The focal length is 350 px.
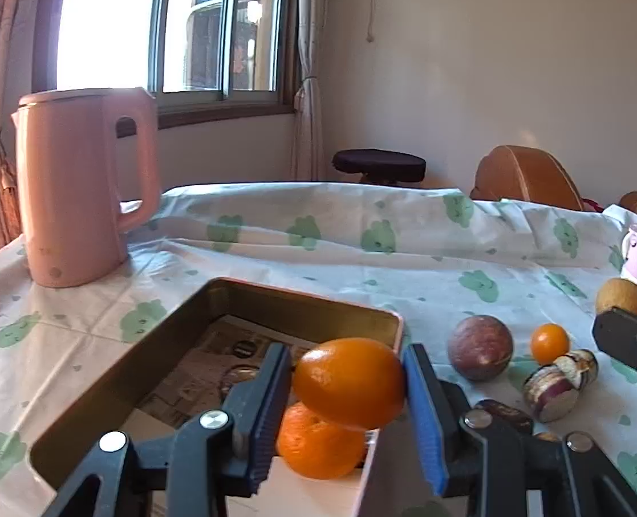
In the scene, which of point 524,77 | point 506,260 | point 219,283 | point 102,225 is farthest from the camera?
point 524,77

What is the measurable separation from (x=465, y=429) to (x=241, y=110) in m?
1.920

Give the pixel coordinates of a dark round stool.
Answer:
(378, 164)

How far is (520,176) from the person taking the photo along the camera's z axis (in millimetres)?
1214

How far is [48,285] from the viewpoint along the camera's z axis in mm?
310

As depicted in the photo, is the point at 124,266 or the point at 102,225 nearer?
the point at 102,225

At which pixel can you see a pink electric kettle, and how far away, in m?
(83, 187), 0.309 m

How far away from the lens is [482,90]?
2.049 metres

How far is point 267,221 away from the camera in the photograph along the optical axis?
16.86 inches

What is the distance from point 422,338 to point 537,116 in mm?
2474

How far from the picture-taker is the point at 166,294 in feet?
1.038

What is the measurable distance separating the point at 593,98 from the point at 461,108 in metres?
1.052

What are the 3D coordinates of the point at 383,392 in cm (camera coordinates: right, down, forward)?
(2.0, 4.2, 10.1)

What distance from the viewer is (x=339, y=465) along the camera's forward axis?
0.477 feet

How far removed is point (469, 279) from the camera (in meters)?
0.363

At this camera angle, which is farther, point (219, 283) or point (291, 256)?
point (291, 256)

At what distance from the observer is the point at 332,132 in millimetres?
2517

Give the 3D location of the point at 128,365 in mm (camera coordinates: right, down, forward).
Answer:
(-114, 62, 178)

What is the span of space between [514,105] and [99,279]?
8.398 ft
